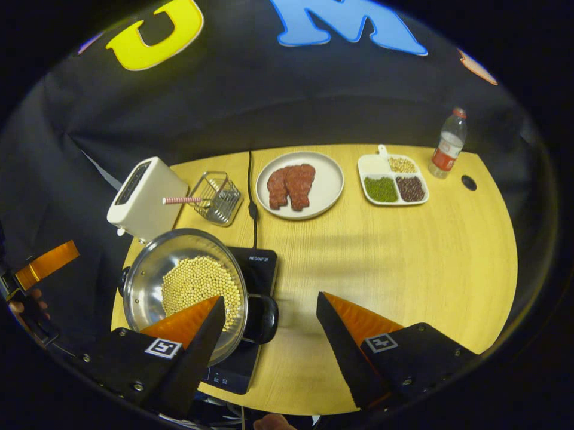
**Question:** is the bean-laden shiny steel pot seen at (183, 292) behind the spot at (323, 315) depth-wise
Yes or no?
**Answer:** Yes.

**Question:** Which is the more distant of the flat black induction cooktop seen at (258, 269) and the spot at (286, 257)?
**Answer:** I'd go with the spot at (286, 257).

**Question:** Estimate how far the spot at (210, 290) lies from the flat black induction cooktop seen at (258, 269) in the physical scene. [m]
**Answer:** I get 0.091 meters.

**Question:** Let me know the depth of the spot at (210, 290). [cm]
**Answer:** It's roughly 27.5 centimeters from the lens.

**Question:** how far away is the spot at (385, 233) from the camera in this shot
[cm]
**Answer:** The camera is 35.3 centimeters from the spot at (385, 233).

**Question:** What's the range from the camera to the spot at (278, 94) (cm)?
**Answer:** 37.2 centimeters or so.

